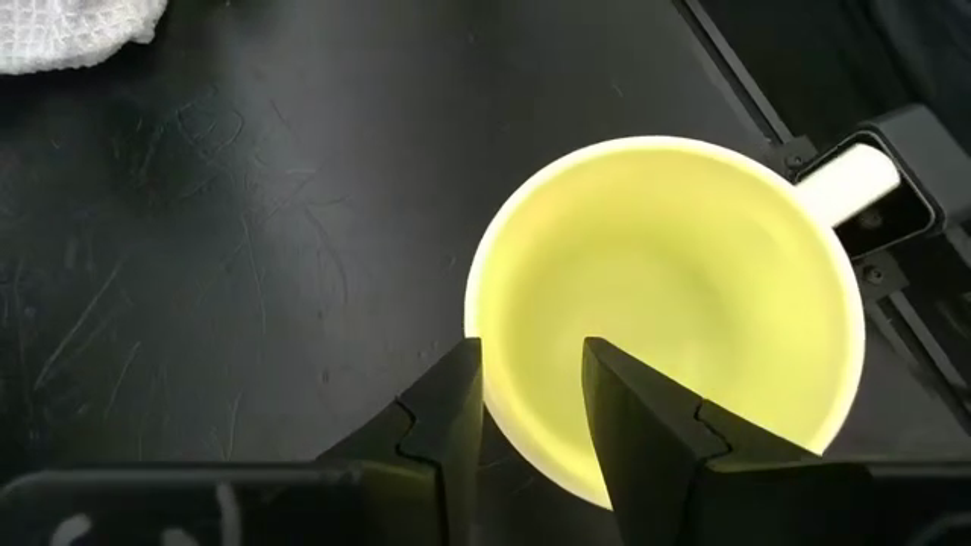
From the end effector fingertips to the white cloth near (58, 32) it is 10.8in.
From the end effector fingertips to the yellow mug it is 3.0in.
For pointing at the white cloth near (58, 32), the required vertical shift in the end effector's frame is up.
